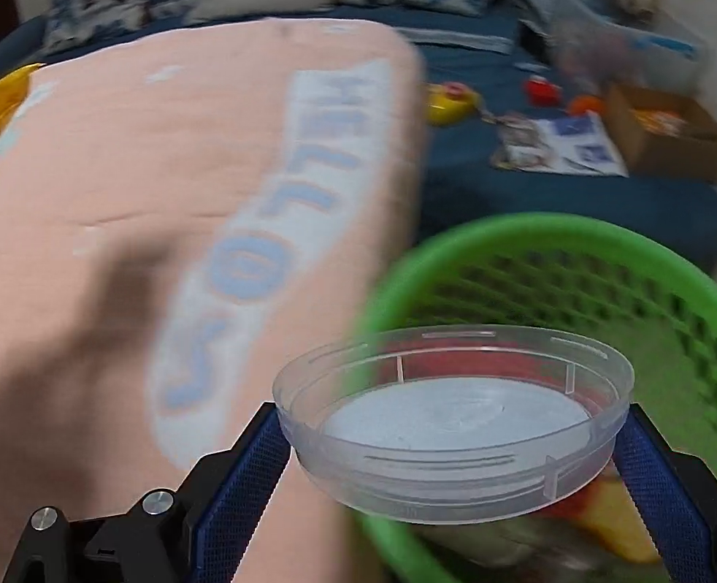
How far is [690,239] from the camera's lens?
2.331ft

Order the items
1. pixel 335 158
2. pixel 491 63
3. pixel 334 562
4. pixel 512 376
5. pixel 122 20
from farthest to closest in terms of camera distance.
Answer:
pixel 122 20 > pixel 491 63 > pixel 335 158 > pixel 334 562 > pixel 512 376

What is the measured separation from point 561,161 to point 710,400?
658 millimetres

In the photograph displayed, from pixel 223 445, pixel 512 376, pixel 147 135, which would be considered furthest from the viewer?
pixel 147 135

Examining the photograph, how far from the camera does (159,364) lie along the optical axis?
0.739 ft

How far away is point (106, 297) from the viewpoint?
25.4 cm

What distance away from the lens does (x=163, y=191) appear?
0.310 metres

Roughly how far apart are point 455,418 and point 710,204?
3.055 feet

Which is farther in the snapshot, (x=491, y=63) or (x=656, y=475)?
(x=491, y=63)

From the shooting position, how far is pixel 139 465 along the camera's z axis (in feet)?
0.627

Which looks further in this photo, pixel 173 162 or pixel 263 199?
pixel 173 162

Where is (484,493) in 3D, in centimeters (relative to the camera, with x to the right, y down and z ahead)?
(2.3, 4.0, 7.9)

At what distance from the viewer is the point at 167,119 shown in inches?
14.84

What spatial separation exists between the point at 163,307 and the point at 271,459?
0.174 meters

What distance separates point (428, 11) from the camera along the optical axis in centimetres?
138.0

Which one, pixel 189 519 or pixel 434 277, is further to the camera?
pixel 434 277

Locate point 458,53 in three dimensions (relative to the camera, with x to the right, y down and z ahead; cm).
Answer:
(25.2, -66.1, 110.3)

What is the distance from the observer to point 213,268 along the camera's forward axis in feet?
0.865

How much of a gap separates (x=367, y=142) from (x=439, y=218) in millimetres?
433

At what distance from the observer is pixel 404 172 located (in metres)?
0.330

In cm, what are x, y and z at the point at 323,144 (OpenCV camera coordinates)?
(-3.0, -11.2, 33.5)

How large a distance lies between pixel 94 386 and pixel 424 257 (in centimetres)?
20.5

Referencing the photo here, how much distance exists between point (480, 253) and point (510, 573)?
23.3 cm
